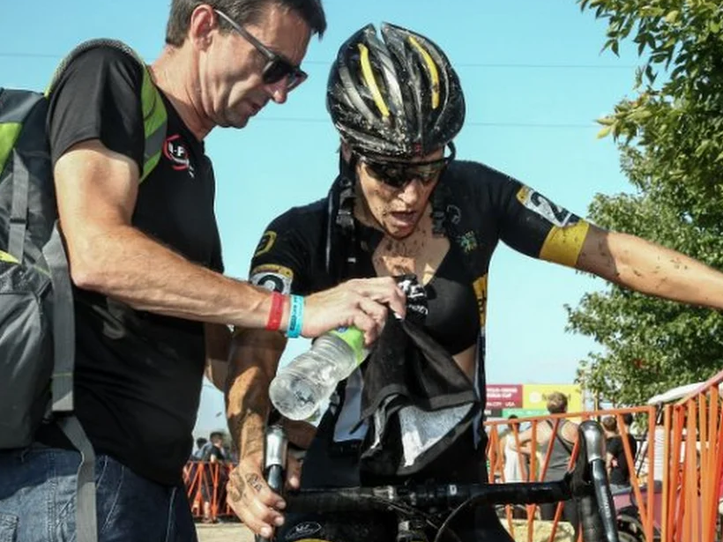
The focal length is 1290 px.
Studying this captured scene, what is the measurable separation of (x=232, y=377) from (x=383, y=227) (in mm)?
606

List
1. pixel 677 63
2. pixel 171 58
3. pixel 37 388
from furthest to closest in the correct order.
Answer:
pixel 677 63
pixel 171 58
pixel 37 388

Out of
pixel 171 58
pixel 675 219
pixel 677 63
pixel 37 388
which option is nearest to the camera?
pixel 37 388

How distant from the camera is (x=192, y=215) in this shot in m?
3.06

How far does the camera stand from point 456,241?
12.0 ft

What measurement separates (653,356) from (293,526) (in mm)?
30594

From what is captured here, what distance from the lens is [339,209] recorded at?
3.58m

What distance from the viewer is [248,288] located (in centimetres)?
283

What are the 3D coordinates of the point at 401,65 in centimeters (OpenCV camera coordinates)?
(11, -55, 343)

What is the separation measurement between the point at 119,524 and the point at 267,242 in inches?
40.3

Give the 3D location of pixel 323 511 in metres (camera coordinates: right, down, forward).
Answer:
(-0.09, 0.58, 3.09)

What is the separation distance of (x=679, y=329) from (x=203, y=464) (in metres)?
11.5

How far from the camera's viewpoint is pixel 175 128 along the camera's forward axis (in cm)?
310

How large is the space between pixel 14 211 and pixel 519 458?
7.86m

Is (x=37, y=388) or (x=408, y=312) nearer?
(x=37, y=388)

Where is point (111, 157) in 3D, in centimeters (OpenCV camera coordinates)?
(-54, -24, 278)

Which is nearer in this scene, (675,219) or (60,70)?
(60,70)

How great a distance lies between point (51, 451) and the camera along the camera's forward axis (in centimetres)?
275

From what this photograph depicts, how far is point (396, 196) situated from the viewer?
136 inches

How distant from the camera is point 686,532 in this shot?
5977 millimetres

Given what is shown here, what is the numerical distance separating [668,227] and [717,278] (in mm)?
30044

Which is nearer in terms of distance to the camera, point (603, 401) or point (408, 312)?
point (408, 312)

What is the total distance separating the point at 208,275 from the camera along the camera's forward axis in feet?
9.10
